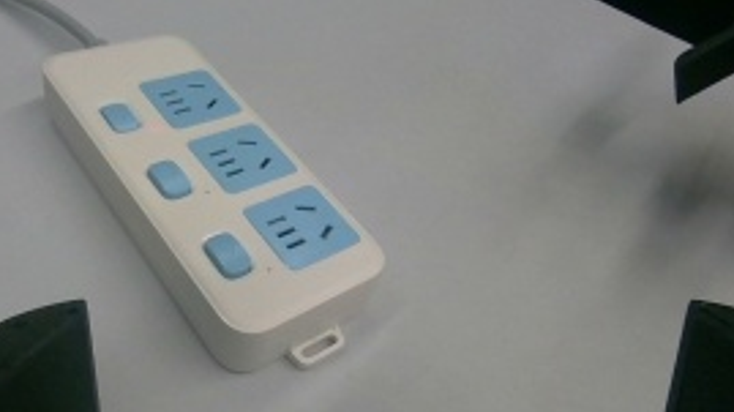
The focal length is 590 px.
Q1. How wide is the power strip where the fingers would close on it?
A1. It's about 7.3 centimeters across.

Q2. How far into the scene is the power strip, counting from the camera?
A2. 21.3 centimeters or so.

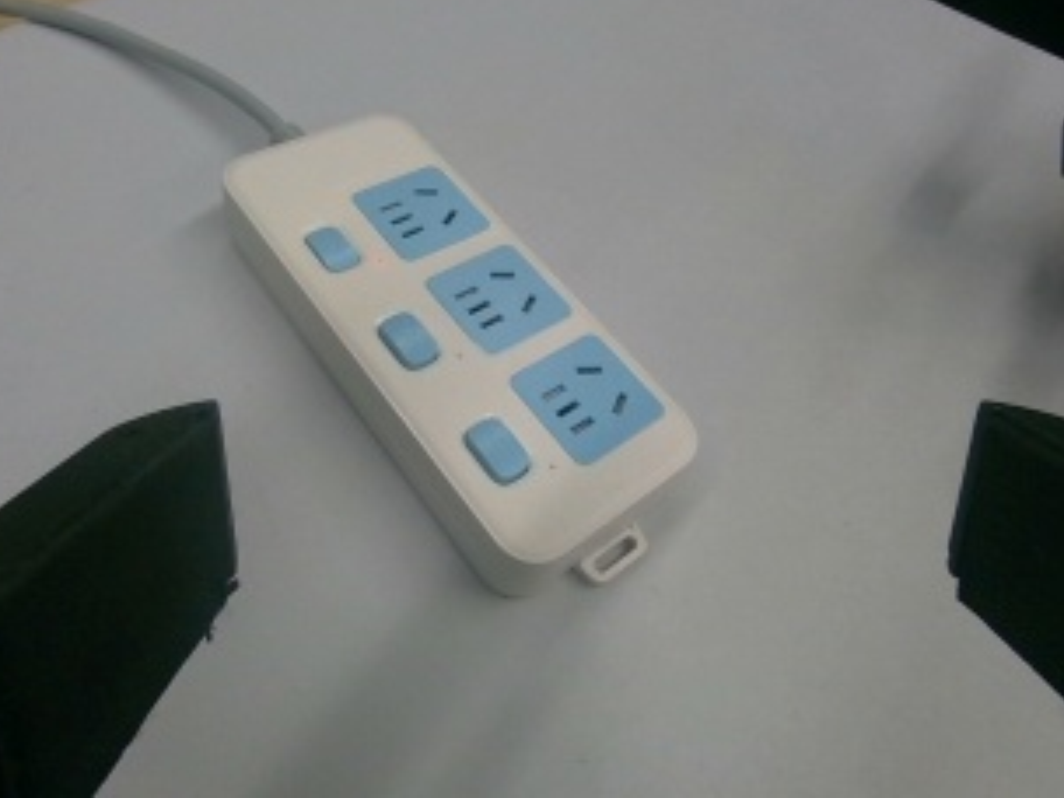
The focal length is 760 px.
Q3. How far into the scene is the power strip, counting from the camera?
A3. 20.8 centimeters or so.

